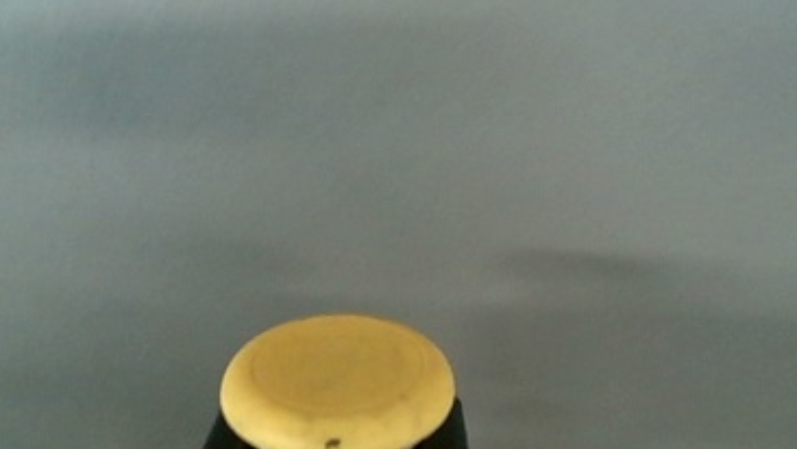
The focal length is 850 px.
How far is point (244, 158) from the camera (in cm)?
22.8
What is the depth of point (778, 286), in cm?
20.6
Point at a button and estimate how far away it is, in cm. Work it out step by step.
Pixel: (338, 391)
Edge pixels: (221, 396), (456, 396)
Apparent span = 456 - 221 = 235 px
Physical span ≈ 4.0 cm
Distance = focal length * physical span / apparent span = 850 * 4.0 / 235 = 14.5 cm
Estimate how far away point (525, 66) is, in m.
0.21
